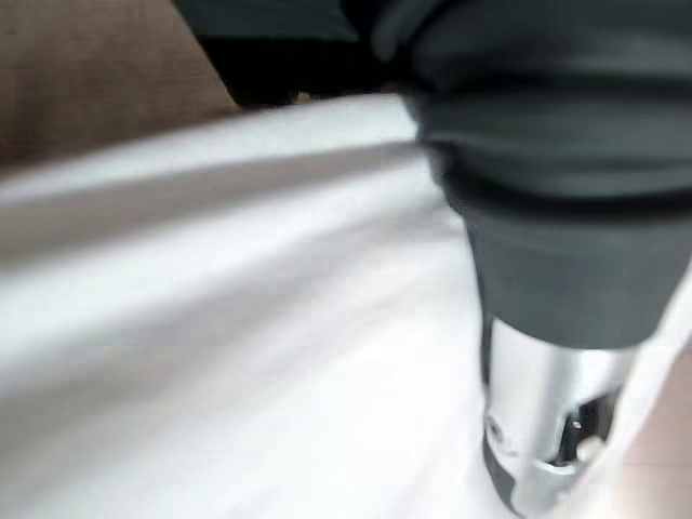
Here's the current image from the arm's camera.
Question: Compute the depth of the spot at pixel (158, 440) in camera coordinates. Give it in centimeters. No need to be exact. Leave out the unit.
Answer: 12

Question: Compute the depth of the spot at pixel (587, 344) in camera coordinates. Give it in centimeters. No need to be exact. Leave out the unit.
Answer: 15

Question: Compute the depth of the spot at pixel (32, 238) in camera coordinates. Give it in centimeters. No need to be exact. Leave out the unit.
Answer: 12

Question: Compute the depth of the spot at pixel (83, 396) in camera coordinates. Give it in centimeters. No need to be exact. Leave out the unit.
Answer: 12

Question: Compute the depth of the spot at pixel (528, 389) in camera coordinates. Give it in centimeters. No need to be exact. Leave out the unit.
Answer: 17

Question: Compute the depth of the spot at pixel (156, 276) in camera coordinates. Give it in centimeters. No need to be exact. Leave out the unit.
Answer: 13

